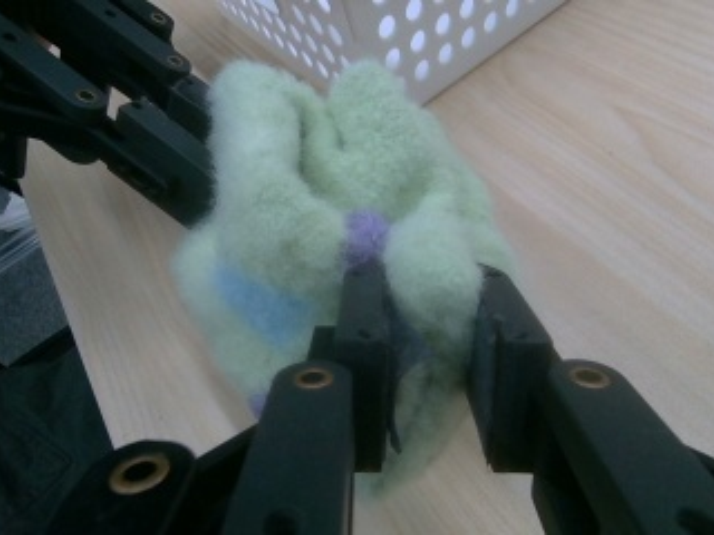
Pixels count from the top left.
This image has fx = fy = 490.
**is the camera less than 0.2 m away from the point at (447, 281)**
Yes

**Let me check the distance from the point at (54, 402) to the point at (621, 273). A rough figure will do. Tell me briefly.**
roughly 0.36 m

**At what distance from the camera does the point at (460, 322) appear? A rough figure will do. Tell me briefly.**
The camera is 0.09 m from the point at (460, 322).

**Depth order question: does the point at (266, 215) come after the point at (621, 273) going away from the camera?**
No

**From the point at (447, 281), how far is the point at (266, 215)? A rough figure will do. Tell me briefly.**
Looks like 0.04 m.

